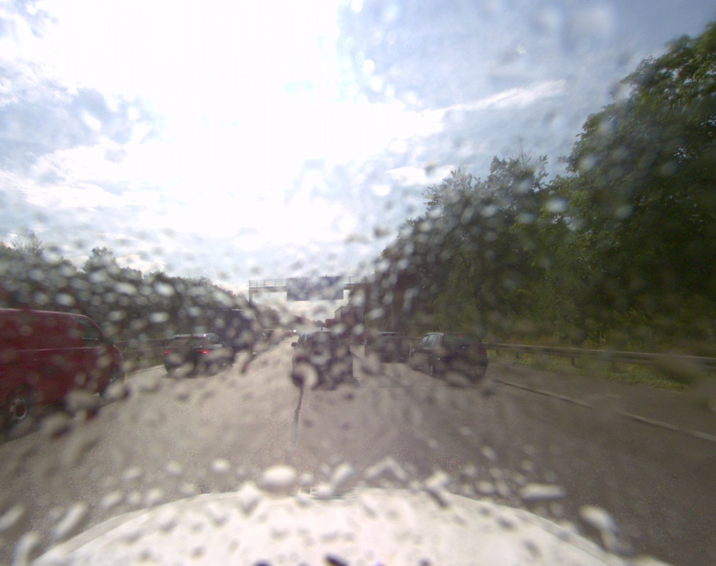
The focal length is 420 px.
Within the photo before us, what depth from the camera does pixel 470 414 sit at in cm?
748

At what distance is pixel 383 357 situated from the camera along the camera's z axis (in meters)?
19.9

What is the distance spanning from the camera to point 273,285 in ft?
193

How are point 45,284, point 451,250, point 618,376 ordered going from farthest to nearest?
point 45,284 → point 451,250 → point 618,376

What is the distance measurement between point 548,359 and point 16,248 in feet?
285

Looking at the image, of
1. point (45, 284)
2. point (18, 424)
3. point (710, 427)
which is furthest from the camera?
point (45, 284)

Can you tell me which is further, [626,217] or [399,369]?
[626,217]

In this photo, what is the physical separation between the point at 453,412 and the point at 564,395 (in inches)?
138

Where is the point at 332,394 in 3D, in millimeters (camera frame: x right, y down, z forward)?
(-650, 2604, 9710)

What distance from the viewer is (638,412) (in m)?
7.73

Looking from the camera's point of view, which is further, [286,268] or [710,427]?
[286,268]

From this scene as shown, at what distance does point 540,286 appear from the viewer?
2787 cm

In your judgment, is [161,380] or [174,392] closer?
[174,392]

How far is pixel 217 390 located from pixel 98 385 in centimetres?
287

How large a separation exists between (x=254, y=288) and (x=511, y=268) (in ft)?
119

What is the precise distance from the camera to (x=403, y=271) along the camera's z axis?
6784 centimetres

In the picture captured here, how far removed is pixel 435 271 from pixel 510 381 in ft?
184

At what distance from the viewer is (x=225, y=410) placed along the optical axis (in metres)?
7.80

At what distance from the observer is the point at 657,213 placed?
17076 mm

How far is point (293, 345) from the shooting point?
11.5 m

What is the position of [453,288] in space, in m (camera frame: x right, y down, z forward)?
(10.97, 0.85, 52.11)

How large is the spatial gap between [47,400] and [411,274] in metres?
65.2

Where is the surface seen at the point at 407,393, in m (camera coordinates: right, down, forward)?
(1.08, 2.54, 9.72)
